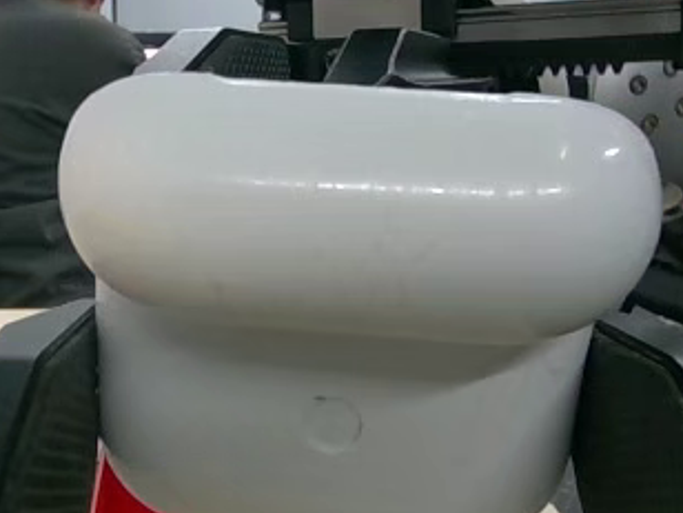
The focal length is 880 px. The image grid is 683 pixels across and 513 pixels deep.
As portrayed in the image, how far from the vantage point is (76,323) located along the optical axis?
0.090 metres

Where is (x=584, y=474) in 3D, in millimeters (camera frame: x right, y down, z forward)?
(26, 23, 95)

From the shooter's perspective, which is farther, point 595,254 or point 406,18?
point 406,18

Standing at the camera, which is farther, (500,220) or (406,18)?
(406,18)

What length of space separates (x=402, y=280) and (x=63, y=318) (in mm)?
38

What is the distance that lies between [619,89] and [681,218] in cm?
4.5

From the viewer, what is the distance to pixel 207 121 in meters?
0.080

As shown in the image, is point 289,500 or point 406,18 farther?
point 406,18

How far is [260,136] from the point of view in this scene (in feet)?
0.261

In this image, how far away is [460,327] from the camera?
0.081m

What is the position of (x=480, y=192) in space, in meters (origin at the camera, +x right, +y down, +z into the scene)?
(0.012, -0.006, 0.077)

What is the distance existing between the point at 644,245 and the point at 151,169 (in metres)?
0.045

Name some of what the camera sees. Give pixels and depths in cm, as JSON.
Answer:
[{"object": "case", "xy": [340, 316], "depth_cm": 8.0}]

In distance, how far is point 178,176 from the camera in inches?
3.04

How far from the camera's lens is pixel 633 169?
0.268ft

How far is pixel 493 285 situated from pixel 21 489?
0.043 meters

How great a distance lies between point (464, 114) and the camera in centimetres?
8.3

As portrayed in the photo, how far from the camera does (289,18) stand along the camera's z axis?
17.3 cm
